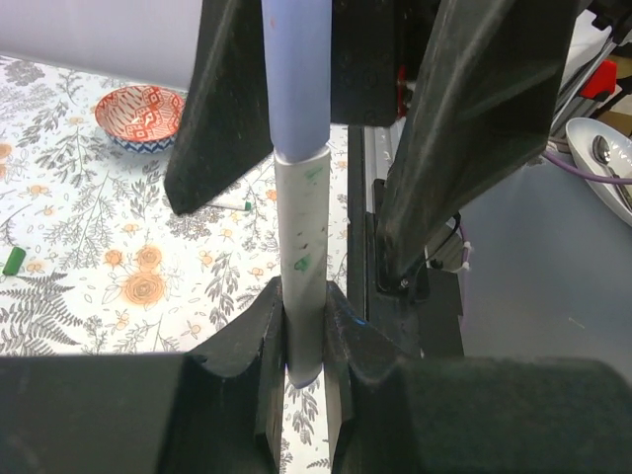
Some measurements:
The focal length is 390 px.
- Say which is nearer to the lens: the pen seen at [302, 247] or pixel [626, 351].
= pen seen at [302, 247]
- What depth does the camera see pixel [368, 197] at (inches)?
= 23.2
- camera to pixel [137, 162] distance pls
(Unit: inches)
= 21.2
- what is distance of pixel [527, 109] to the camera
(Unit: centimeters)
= 11.6
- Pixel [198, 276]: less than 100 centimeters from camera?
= Yes
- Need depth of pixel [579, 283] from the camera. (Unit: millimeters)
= 566
